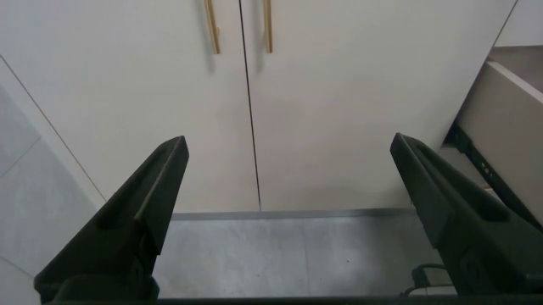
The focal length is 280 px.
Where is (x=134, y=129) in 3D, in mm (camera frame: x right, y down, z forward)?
(-267, -51, 543)

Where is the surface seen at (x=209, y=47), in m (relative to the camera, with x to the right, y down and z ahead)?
(-0.095, -0.168, 0.432)

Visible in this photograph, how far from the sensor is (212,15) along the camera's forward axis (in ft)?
1.26

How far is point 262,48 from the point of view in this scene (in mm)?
435

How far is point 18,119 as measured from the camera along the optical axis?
19.73 inches

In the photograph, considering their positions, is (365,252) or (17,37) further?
(365,252)

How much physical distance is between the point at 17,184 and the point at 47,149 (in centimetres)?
9.3

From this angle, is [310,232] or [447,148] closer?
[447,148]

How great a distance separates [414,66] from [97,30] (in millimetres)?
508

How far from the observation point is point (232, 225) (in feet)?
2.93

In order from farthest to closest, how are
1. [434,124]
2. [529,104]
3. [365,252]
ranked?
1. [365,252]
2. [434,124]
3. [529,104]

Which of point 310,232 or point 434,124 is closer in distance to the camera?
point 434,124

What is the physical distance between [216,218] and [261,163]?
0.36 m

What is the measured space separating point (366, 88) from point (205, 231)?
25.58 inches

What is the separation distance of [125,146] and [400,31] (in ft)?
1.83

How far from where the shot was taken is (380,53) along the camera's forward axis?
446 mm

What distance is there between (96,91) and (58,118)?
10.9cm

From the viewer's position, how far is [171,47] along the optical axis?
16.93 inches

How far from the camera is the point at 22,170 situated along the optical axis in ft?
1.68

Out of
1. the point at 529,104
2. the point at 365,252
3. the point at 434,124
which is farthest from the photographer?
the point at 365,252

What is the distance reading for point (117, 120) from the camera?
1.728ft

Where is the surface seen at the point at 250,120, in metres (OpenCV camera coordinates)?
(-0.037, -0.067, 0.537)

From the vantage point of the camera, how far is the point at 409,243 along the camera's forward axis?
0.81 meters
